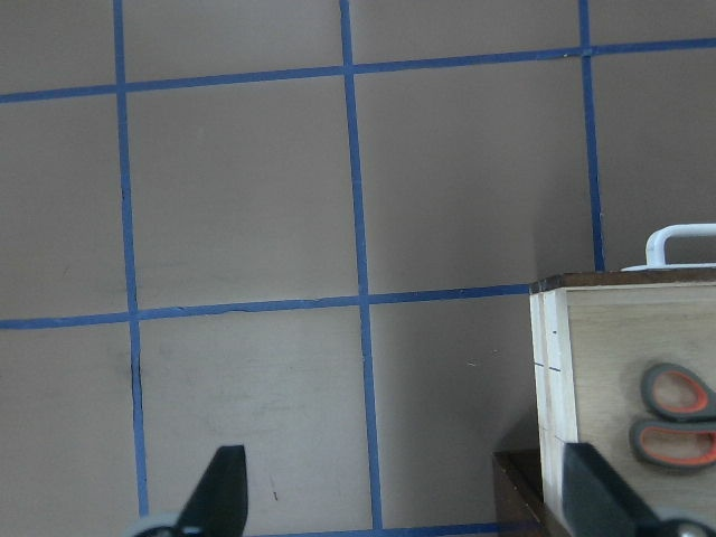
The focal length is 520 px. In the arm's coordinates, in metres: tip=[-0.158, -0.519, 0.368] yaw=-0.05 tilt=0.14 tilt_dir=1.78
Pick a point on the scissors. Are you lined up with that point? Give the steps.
Scissors: at (677, 441)
Going straight down, the gripper lands at: (387, 335)
Offset right in the picture ≈ 0.220 m
Offset up in the picture ≈ -0.070 m
Picture right, in the arm's axes = (cos(yaw), sin(yaw)) = (cos(-0.05), sin(-0.05)) = (0.999, -0.050)
Picture up, in the arm's axes = (-sin(yaw), cos(yaw)) = (0.050, 0.999)
Move = offset right × picture right + offset up × picture up = 0.220 × (0.999, -0.050) + (-0.070) × (0.050, 0.999) = (0.216, -0.081) m
Goal = tip + move = (-0.158, -0.519) + (0.216, -0.081) = (0.058, -0.600) m
Length of the move = √(0.216² + (-0.081)²) = 0.231 m
Lined up (within 0.02 m)? 0.231 ≥ 0.02, so no
